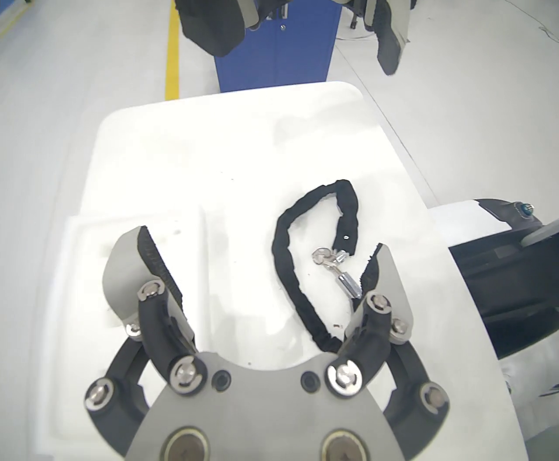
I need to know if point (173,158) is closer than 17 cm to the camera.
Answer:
nope
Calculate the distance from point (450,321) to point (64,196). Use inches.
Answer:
Roughly 62.6 in.
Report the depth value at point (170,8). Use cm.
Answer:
I'd say 192.9 cm.
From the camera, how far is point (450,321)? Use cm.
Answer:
Depth: 27.4 cm.
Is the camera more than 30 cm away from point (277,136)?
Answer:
yep
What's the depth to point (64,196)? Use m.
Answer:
Close to 1.059 m.
